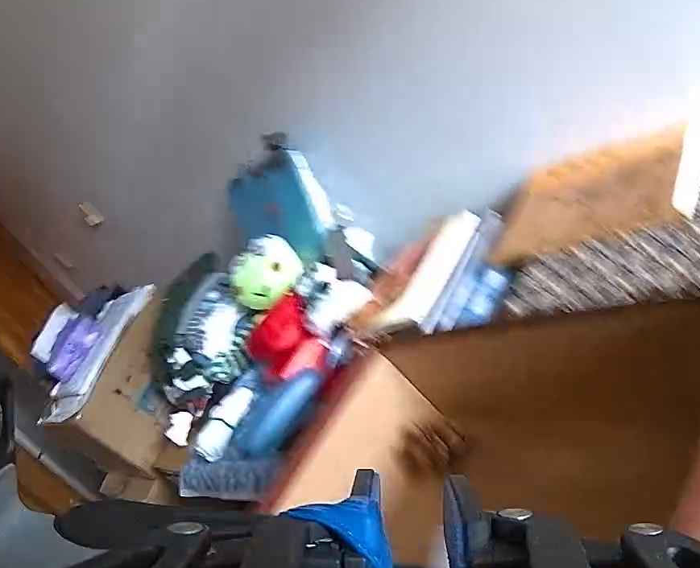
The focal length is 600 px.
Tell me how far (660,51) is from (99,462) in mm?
1473

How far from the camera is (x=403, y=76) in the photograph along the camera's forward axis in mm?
819

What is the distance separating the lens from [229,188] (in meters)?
1.236

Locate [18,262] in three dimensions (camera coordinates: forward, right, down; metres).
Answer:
(2.269, -1.405, -0.119)

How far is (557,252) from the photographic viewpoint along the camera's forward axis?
2.080 feet

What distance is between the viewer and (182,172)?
1296mm

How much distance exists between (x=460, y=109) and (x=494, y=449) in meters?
0.515

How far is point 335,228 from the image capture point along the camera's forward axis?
95.1 centimetres

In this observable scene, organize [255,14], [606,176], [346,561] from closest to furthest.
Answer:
[346,561], [606,176], [255,14]

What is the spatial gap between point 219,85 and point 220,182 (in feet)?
0.826

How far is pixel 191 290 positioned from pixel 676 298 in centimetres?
97.0

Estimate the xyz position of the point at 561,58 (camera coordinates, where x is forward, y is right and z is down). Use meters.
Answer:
(0.661, 0.248, -0.280)

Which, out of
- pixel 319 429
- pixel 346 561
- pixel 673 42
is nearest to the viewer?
pixel 346 561

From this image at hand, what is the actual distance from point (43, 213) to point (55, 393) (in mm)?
931

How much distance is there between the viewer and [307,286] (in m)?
0.896

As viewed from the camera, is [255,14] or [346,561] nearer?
[346,561]

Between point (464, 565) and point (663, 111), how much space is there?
27.08 inches

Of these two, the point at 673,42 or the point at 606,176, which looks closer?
the point at 673,42

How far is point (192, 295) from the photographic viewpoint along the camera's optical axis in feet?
3.669

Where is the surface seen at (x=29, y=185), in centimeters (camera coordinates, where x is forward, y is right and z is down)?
(187.6, -112.7, -36.4)

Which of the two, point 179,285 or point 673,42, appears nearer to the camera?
point 673,42

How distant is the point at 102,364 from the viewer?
1.233 metres

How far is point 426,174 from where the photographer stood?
0.921 metres
